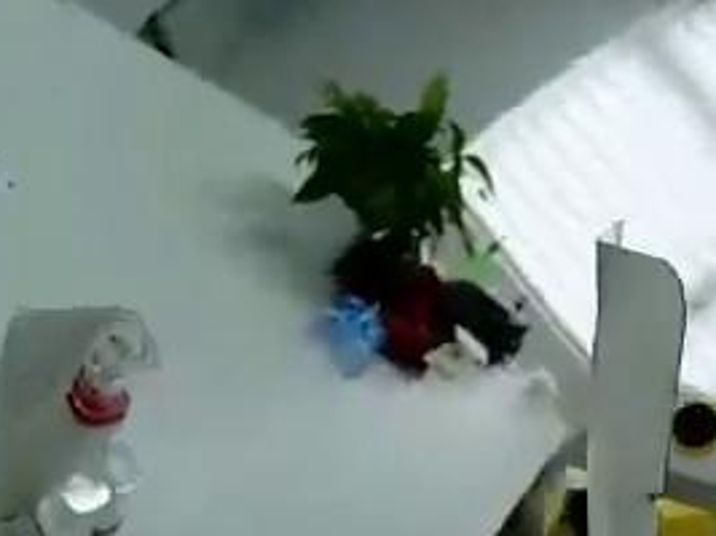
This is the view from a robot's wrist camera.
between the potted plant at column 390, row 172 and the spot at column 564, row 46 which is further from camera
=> the spot at column 564, row 46
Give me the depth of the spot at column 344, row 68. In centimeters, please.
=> ~268.6 centimeters
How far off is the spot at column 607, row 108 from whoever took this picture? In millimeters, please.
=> ~2169 millimeters
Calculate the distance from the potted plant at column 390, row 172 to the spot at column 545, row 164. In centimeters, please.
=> ~151.4 centimeters
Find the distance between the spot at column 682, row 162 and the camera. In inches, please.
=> ~79.4 inches
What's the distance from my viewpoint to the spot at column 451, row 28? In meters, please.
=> ~2.490 meters
